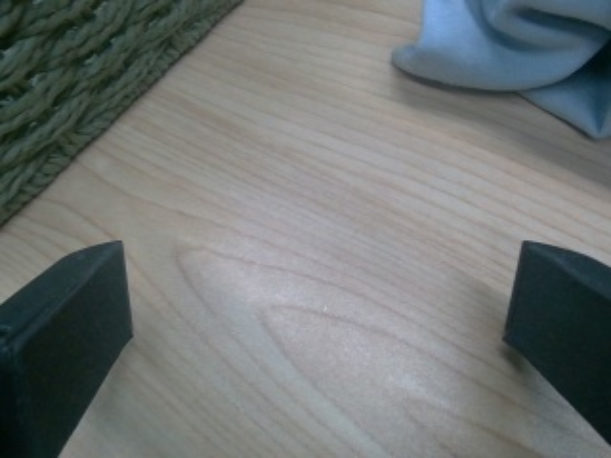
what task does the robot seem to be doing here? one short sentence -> It's not clear, but it may be about to move the blue fabric, as the gripper is open and empty.
Tell me how far into the scene the point at (556, 48) sits, measured from the camera. Give it in centimetres. A rough figure will do. Just the number. -> 12
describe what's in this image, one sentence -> Two dark gripper fingers are open over a light wood-grain surface, with a green woven item at the top left and a crumpled blue cloth at the top right.
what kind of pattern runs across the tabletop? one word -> Woodgrain
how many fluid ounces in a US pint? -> 16 fluid ounces
how much further is the surface at (300, 113) than the surface at (134, 298) from the cam
Give it in centimetres. A rough figure will do. Just the number. -> 3
